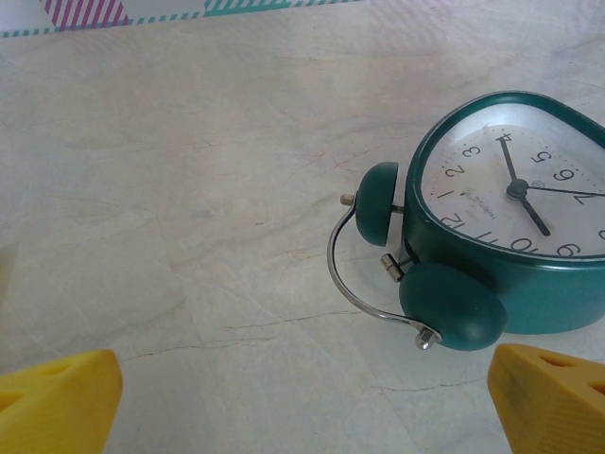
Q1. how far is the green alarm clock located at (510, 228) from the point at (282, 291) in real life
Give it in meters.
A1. I get 0.097 m.

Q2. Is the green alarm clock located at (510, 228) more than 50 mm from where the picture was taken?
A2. yes

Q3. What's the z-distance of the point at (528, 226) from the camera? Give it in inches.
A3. Estimated at 4.8 in.

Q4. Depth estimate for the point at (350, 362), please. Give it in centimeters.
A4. I'd estimate 15.0 cm.

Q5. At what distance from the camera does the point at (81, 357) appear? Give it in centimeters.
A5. Estimated at 8.6 cm.

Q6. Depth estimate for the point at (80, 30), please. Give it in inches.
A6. It's roughly 14.2 in from the lens.

